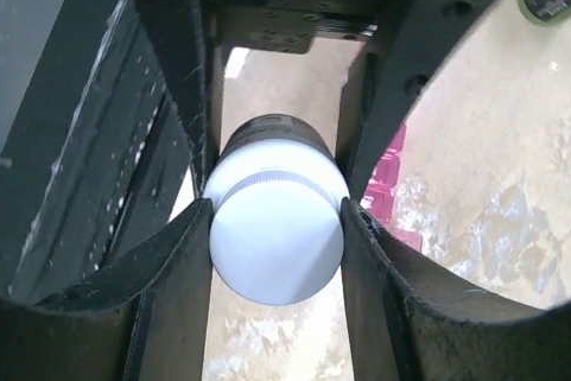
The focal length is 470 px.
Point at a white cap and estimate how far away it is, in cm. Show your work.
Pixel: (277, 192)
Endpoints: (276, 139), (276, 304)
Size in the image = 304 − 139 = 165 px
Physical size ≈ 5.0 cm
Depth = focal length × physical size ÷ size in the image = 470 × 5.0 ÷ 165 = 14.2 cm
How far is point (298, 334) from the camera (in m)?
0.38
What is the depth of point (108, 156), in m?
0.39
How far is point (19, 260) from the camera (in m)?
0.38
